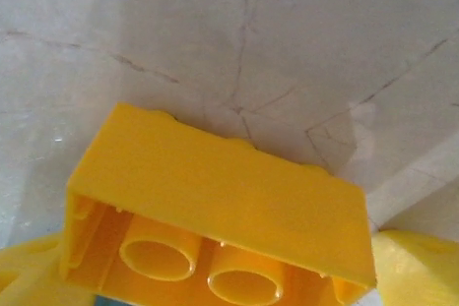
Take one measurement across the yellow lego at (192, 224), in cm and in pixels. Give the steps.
True size ~ 5.0 cm
Opposite edges: (69, 181), (372, 288)
Size in pixels = sqrt((372 - 69)**2 + (288 - 181)**2) = 321 px
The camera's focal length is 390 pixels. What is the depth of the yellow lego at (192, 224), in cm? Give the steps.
Depth = focal length * true size / size in pixels = 390 * 5.0 / 321 = 6.1 cm
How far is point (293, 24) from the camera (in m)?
0.059
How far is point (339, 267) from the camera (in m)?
0.061
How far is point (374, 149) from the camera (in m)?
0.072
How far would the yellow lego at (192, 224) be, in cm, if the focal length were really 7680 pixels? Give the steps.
Depth = focal length * true size / size in pixels = 7680 * 5.0 / 321 = 119.6 cm
